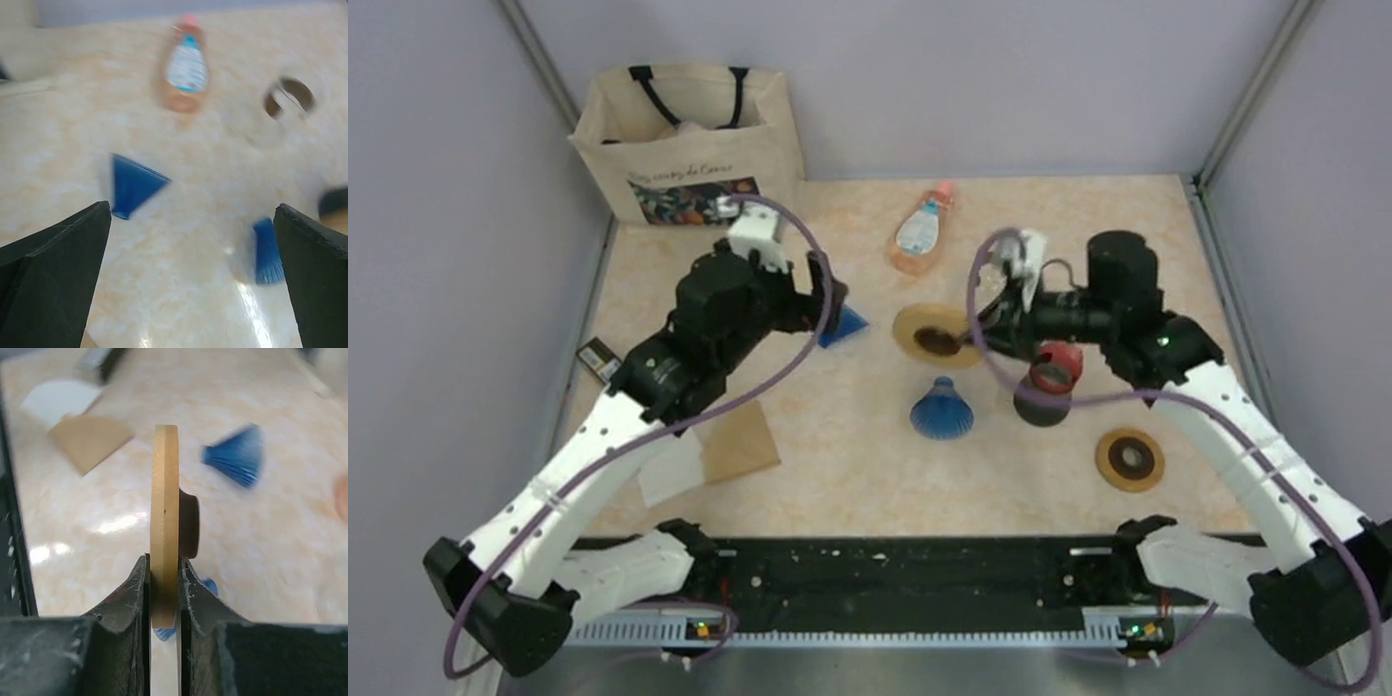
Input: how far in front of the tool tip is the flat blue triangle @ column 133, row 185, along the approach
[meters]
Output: 0.189m
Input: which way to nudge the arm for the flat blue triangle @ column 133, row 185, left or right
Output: left
